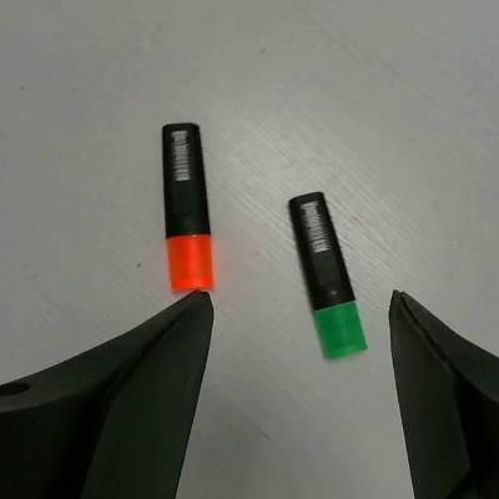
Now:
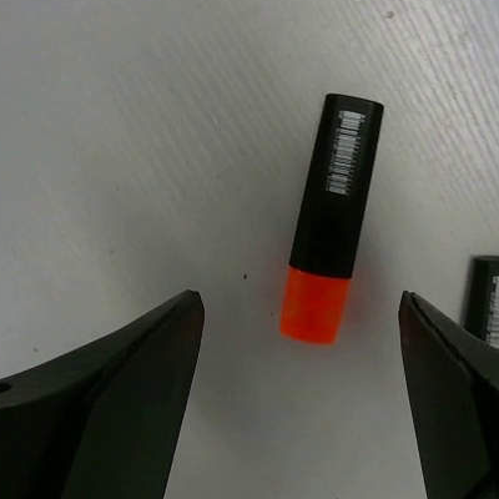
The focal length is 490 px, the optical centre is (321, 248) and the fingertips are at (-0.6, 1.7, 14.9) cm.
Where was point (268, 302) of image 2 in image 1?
[160, 278]
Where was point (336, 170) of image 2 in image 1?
[178, 166]
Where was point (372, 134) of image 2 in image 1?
[196, 141]
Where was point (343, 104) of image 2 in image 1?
[172, 128]
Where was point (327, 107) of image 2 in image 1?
[164, 135]
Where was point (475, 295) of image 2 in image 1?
[296, 222]
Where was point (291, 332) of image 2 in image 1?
[179, 284]
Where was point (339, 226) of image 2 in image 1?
[191, 201]
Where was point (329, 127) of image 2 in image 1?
[168, 144]
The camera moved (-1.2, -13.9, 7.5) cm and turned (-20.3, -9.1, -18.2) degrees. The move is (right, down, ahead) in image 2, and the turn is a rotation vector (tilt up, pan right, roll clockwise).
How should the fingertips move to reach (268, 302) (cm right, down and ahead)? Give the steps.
In image 1: (160, 278)
Lens distortion: small
With the camera's turn undone = (160, 278) rotated by (20.3, 9.1, 18.2) degrees = (262, 63)
Parallax in y = 63 − 302 = -239 px
Pixels from centre = 63 − 248 = -185 px
Depth = (focal length × move down − pixels from centre × move ahead) / parallax = (490 × (-13.9) − (-185) × 7.5) / (-239) = (-6811 − (-1387.5)) / (-239) = -5423.5 / (-239) = 22.7 cm
Right of the camera = (x − centre x) × depth / focal length = (268 − 321) × 22.7 / 490 = -2.5 cm
Down from the camera = (y − centre y) × depth / focal length = (302 − 248) × 22.7 / 490 = 2.5 cm
From the fingertips = (right, down, depth) − fingertips = (-2.5, 2.5, 22.7) − (-0.6, 1.7, 14.9) = (-1.9, 0.8, 7.8) cm
Would the fingertips close on that exact spot? no
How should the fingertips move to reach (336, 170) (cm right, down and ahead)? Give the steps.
In image 1: (178, 166)
Lens distortion: small
With the camera's turn undone = (178, 166) rotated by (20.3, 9.1, 18.2) degrees = (310, -59)
Parallax in y = -59 − 170 = -229 px
Pixels from centre = -59 − 248 = -307 px
Depth = (focal length × move down − pixels from centre × move ahead) / parallax = (490 × (-13.9) − (-307) × 7.5) / (-229) = (-6811 − (-2302.5)) / (-229) = -4508.5 / (-229) = 19.7 cm
Right of the camera = (x − centre x) × depth / focal length = (336 − 321) × 19.7 / 490 = 0.6 cm
Down from the camera = (y − centre y) × depth / focal length = (170 − 248) × 19.7 / 490 = -3.1 cm
From the fingertips = (right, down, depth) − fingertips = (0.6, -3.1, 19.7) − (-0.6, 1.7, 14.9) = (1.2, -4.8, 4.8) cm
Would the fingertips close on that exact spot? no
